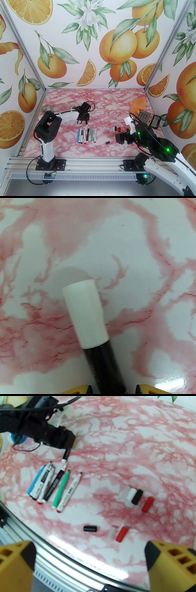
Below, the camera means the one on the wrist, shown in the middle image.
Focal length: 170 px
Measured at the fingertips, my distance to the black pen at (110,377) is 1.9 centimeters.
